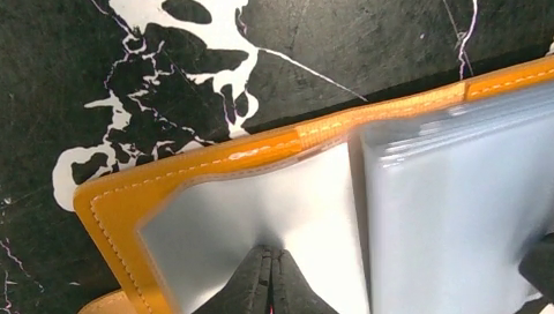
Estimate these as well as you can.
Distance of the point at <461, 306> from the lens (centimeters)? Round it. around 17 centimeters
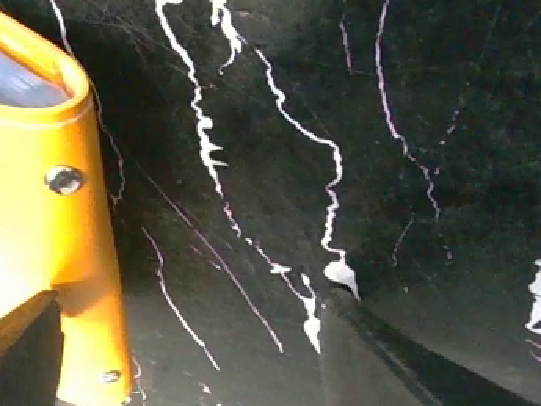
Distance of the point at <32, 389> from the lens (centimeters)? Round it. around 11 centimeters
